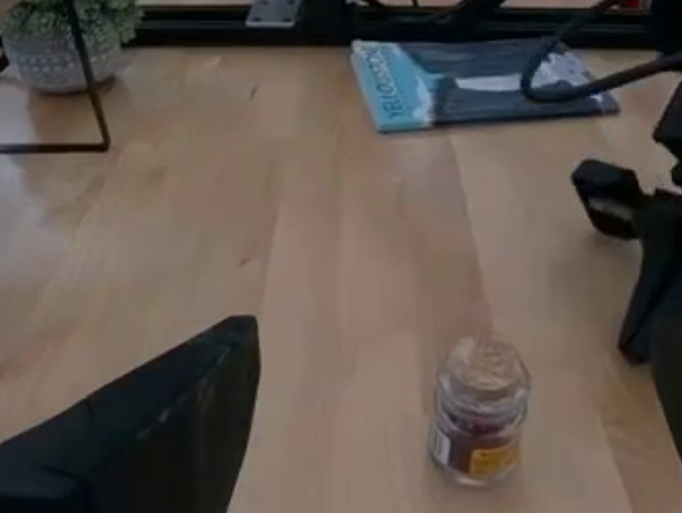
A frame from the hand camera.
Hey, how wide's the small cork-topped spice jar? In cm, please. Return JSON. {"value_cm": 3.5}
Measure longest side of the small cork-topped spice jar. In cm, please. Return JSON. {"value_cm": 6.3}
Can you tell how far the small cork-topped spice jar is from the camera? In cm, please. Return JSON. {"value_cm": 25.5}
